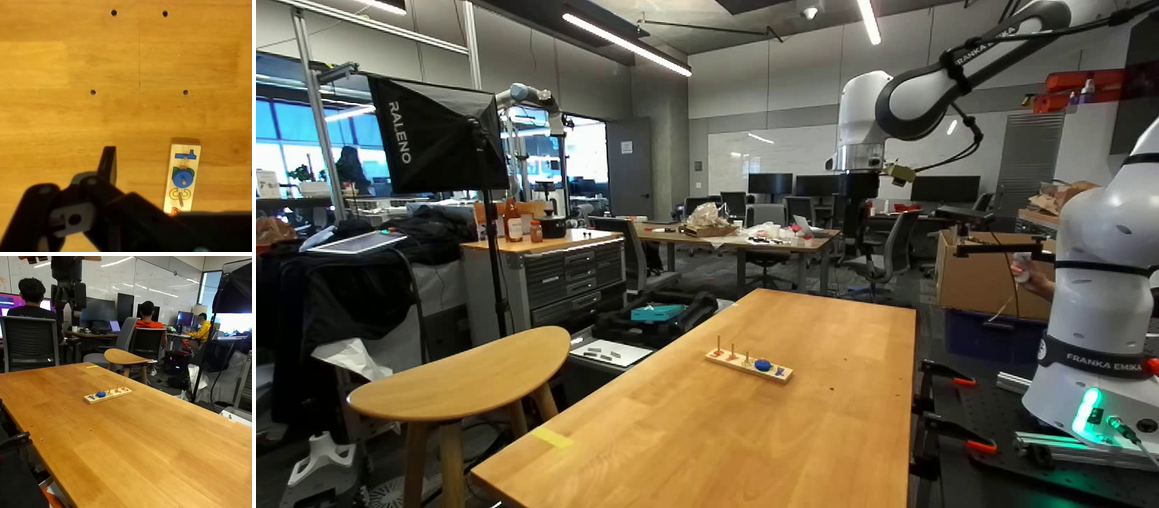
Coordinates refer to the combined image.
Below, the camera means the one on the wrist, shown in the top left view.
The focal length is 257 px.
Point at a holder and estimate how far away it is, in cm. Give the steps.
Pixel: (174, 163)
Edges: (168, 175), (195, 178)
Size in the image = √((195 − 168)² + (178 − 175)²) = 27 px
Real size ≈ 5.2 cm
Distance = focal length × real size / size in the image = 257 × 5.2 / 27 = 49.5 cm
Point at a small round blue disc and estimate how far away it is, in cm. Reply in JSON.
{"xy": [183, 178], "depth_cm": 47.4}
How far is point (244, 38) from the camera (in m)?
0.412
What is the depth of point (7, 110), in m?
0.453
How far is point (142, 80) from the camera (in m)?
0.435
